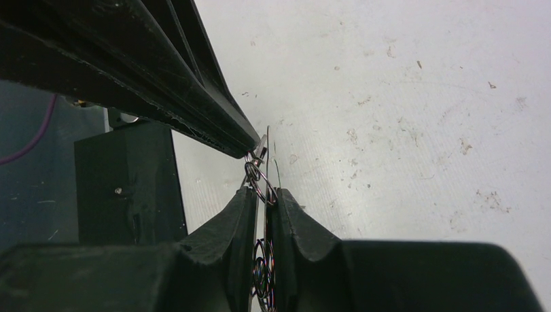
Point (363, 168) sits 0.359 meters from the camera.
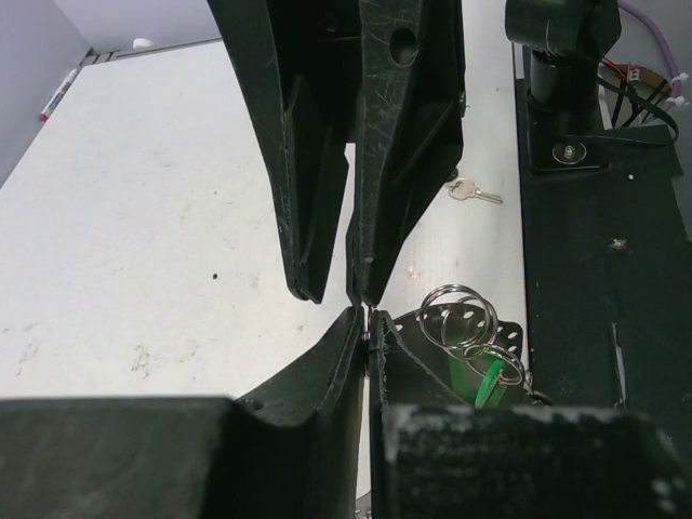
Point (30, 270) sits 0.579 meters from the camera.
